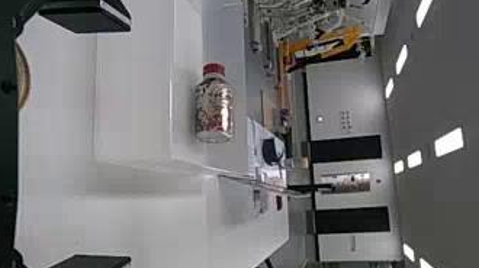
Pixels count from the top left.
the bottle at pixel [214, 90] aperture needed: 2.5 in
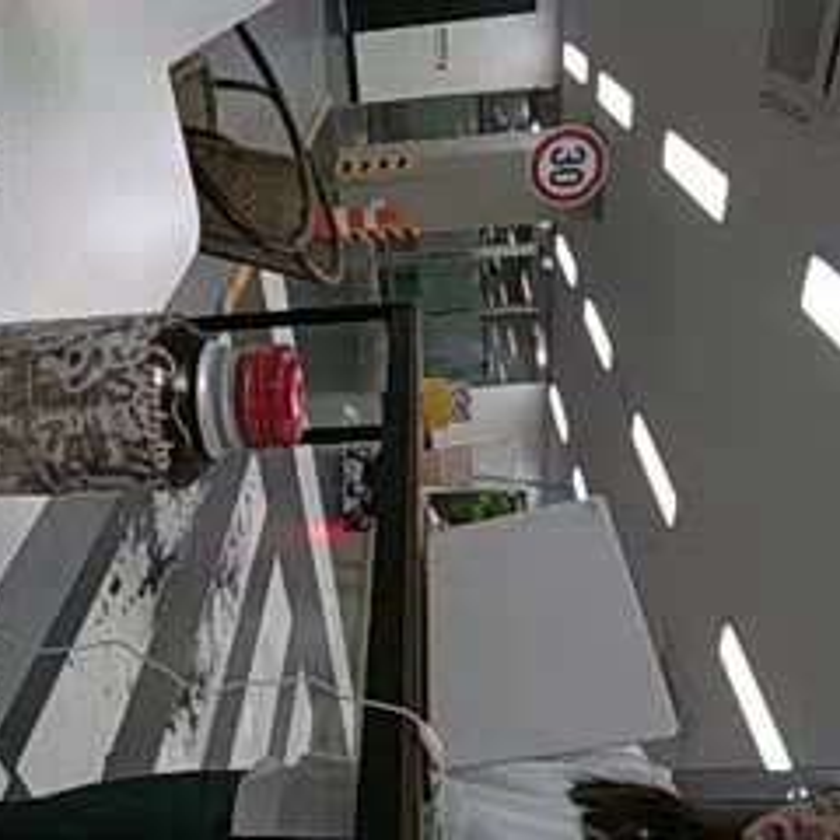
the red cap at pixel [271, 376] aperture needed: 0.9 in
